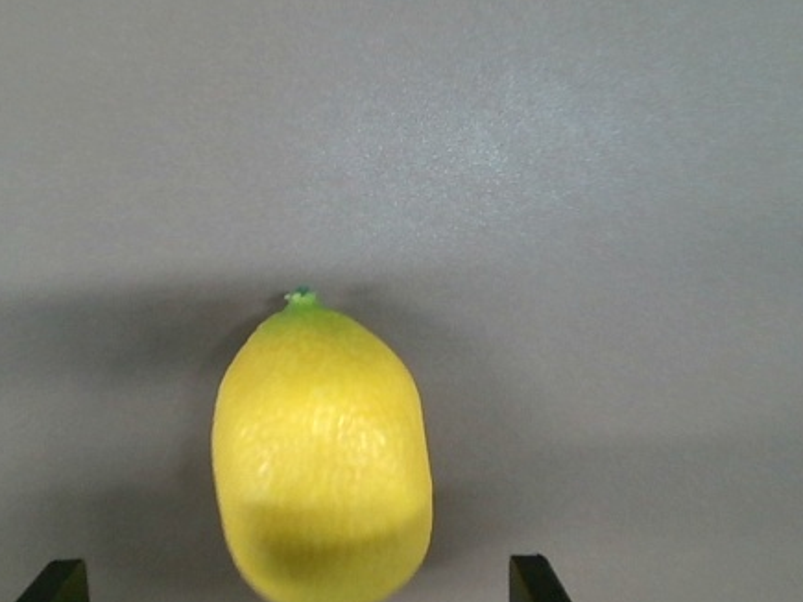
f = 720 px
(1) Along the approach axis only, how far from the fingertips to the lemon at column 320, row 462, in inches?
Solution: The lemon at column 320, row 462: 0.3 in.
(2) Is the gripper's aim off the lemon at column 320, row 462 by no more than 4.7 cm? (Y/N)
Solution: Y
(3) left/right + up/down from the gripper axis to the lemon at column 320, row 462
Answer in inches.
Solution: The gripper should go 0.2 in to the right and 0.9 in up.
